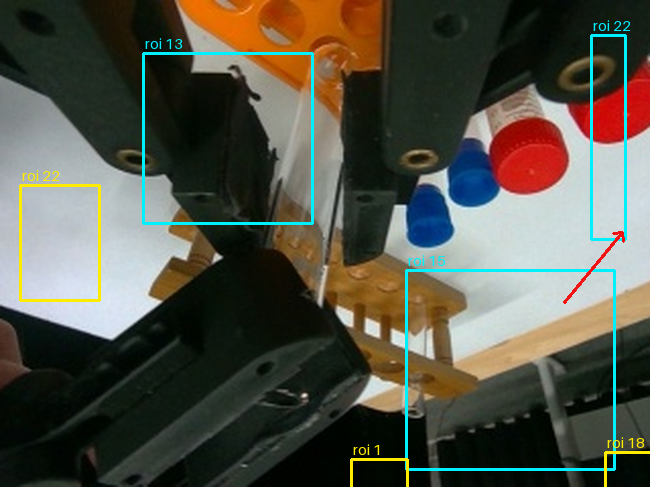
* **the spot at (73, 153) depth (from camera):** 29.2 centimetres
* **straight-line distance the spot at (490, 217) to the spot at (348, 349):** 25.2 centimetres
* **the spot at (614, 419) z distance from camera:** 148.3 centimetres
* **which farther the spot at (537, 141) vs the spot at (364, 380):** The spot at (537, 141)
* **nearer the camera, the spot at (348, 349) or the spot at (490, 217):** The spot at (348, 349)
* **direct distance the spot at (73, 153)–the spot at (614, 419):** 180.6 centimetres
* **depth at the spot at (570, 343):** 47.6 centimetres
